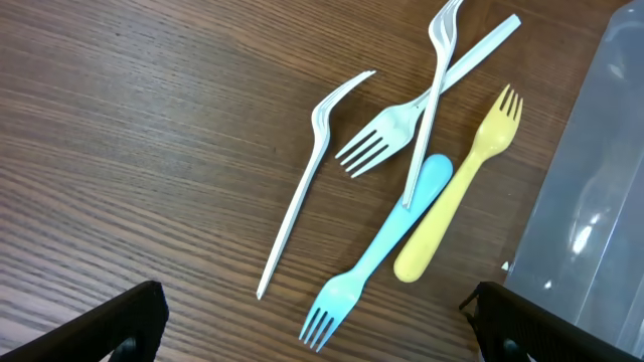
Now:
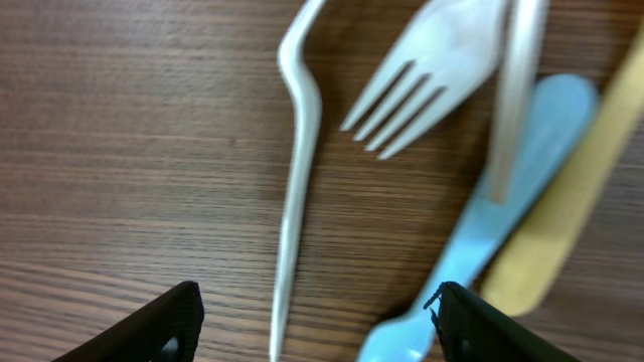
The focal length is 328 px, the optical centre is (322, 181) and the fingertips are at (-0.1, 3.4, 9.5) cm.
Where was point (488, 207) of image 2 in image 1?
[402, 213]
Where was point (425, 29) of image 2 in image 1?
[383, 118]
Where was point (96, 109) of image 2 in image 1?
[200, 113]
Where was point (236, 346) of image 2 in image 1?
[235, 284]
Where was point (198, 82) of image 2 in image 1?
[265, 115]
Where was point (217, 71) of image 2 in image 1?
[277, 112]
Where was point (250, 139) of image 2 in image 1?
[284, 151]
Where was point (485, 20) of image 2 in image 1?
[410, 121]
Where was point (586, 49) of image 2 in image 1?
[450, 147]
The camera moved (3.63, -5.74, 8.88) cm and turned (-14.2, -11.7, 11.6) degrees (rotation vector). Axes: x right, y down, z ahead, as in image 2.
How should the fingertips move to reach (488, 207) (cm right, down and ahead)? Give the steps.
In image 1: (402, 213)
Lens distortion: small
Without the rotation = (402, 213) rotated by (14.2, 11.7, -11.6) degrees = (476, 105)
Disparity in y = 105 - 207 = -102 px
Pixels from centre = 105 - 181 = -76 px
Depth = (focal length × move down - pixels from centre × move ahead) / disparity = (328 × (-5.74) - (-76) × 8.88) / (-102) = (-1882.72 - (-674.88)) / (-102) = -1207.84 / (-102) = 11.8 cm
Right of the camera = (x - centre x) × depth / focal length = (488 - 322) × 11.8 / 328 = 6.0 cm
Down from the camera = (y - centre y) × depth / focal length = (207 - 181) × 11.8 / 328 = 0.9 cm
Offset = (right, down, depth) - fingertips = (6.0, 0.9, 11.8) - (-0.1, 3.4, 9.5) = (6.1, -2.5, 2.3) cm
Between the fingers? no
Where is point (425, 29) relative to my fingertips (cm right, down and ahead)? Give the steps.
In image 1: (383, 118)
Lens distortion: small
Without the rotation = (383, 118) rotated by (14.2, 11.7, -11.6) degrees = (440, 0)
Disparity in y = 0 - 29 = -29 px
Pixels from centre = 0 - 181 = -181 px
Depth = (focal length × move down - pixels from centre × move ahead) / disparity = (328 × (-5.74) - (-181) × 8.88) / (-29) = (-1882.72 - (-1607.28)) / (-29) = -275.44 / (-29) = 9.5 cm
Right of the camera = (x - centre x) × depth / focal length = (425 - 322) × 9.5 / 328 = 3.0 cm
Down from the camera = (y - centre y) × depth / focal length = (29 - 181) × 9.5 / 328 = -4.4 cm
Offset = (right, down, depth) - fingertips = (3.0, -4.4, 9.5) - (-0.1, 3.4, 9.5) = (3.1, -7.8, 0.0) cm
Between the fingers? no
